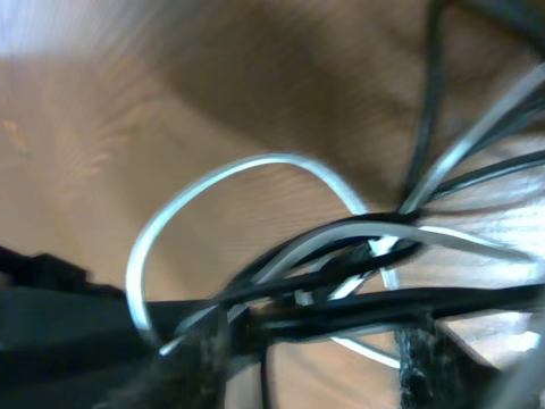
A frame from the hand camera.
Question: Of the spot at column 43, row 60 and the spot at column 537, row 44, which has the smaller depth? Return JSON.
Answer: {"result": "spot at column 537, row 44"}

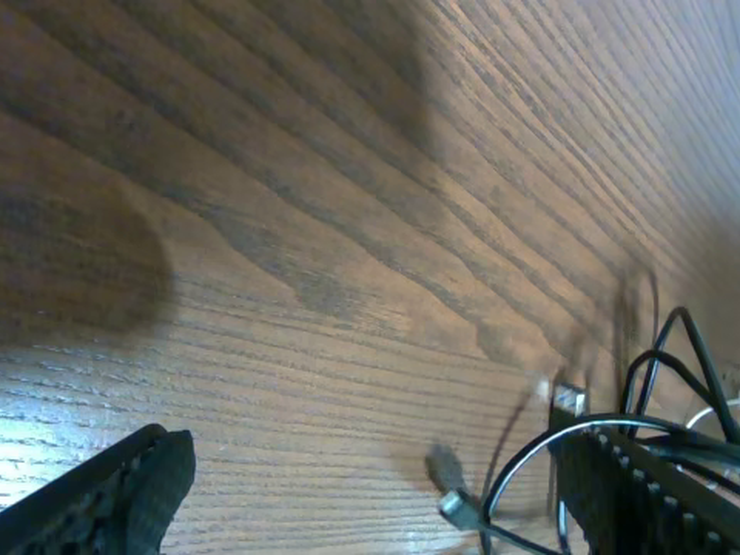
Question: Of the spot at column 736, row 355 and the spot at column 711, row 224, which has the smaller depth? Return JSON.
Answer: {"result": "spot at column 711, row 224"}

